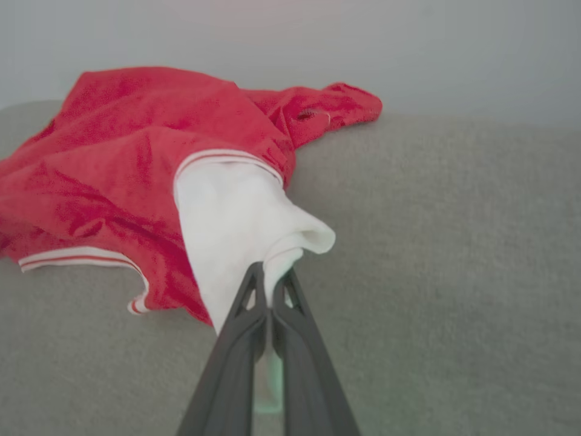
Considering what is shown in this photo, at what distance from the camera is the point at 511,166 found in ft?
0.747

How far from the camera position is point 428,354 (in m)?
0.176

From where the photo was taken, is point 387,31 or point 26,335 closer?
point 26,335

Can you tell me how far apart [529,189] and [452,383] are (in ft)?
0.464

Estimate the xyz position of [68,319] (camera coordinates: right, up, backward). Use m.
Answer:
(-0.184, -0.085, -0.230)

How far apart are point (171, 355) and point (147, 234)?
0.284 ft

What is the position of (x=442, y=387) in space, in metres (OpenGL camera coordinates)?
(0.082, -0.092, -0.168)

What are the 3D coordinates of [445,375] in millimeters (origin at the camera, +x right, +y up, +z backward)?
(85, -86, -170)

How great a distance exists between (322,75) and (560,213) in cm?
29.3

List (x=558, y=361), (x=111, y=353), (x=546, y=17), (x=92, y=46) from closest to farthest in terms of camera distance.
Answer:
(x=558, y=361) → (x=111, y=353) → (x=546, y=17) → (x=92, y=46)

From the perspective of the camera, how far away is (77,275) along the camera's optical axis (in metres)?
0.246

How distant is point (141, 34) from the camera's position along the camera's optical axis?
0.389 m

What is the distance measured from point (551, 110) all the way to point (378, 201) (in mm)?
301

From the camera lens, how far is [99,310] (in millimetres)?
226

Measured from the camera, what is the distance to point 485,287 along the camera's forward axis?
18.8cm

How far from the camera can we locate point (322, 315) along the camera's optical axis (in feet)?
0.631

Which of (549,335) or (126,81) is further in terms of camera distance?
(126,81)

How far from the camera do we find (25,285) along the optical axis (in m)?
0.256

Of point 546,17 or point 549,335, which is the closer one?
point 549,335

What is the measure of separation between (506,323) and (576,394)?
4.4 cm

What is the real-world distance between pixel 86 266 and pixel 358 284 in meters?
0.229

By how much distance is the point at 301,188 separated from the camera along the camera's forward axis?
0.241m

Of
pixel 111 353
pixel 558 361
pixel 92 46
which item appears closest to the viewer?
pixel 558 361
